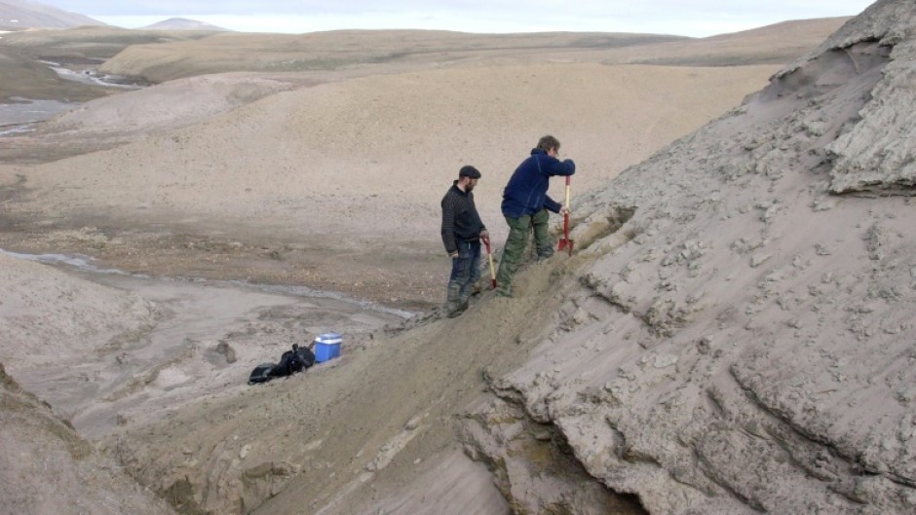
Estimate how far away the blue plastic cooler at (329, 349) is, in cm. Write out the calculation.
Edge pixels: (327, 333), (327, 361)
Actual size ≈ 27.2 cm
Size in the image = 361 − 333 = 28 px
Focal length ≈ 950 px
Depth = focal length × actual size ÷ size in the image = 950 × 27.2 ÷ 28 = 922.9 cm
